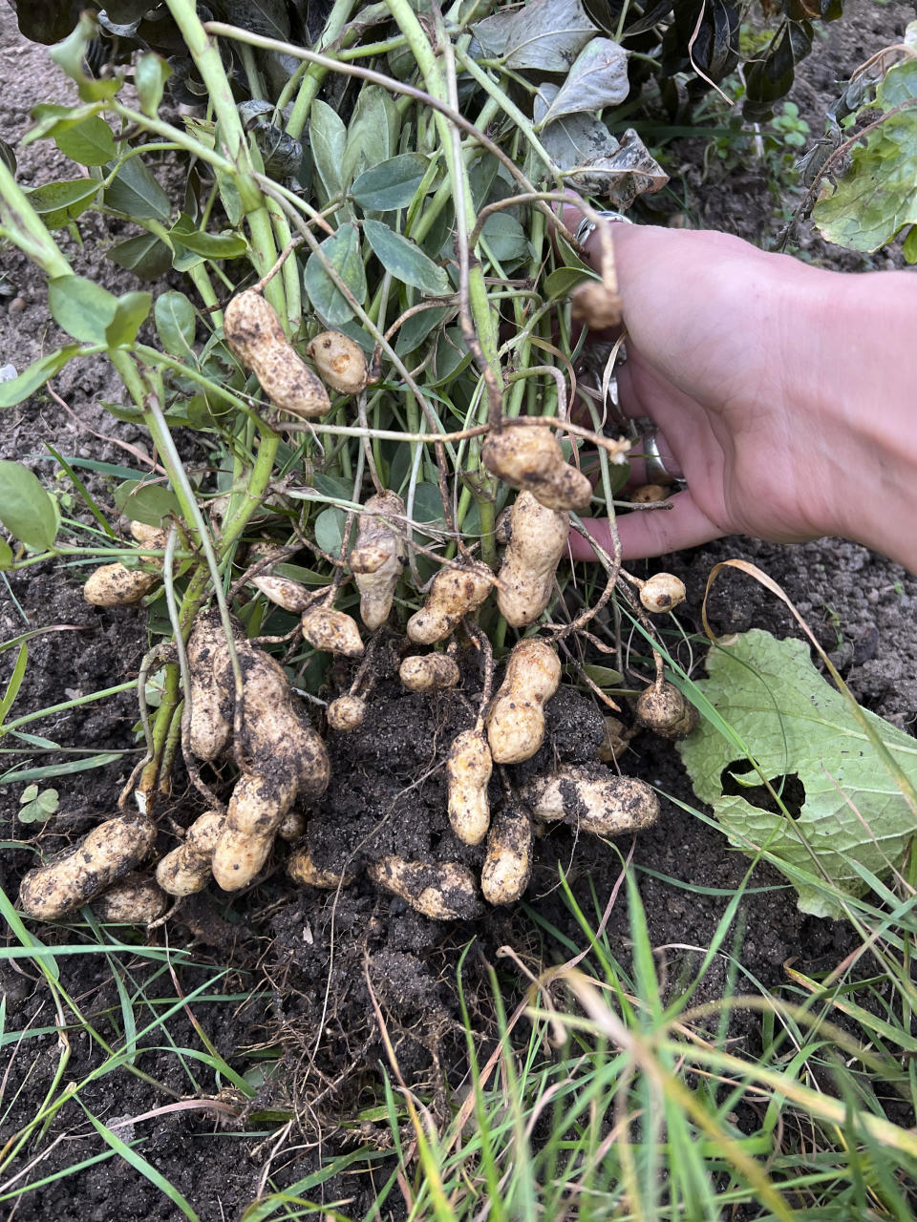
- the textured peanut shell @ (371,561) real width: 16 millimeters
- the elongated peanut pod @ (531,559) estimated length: 38 millimeters
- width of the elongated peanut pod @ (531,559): 16 millimeters
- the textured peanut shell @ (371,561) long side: 42 millimeters
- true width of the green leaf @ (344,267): 17 millimeters
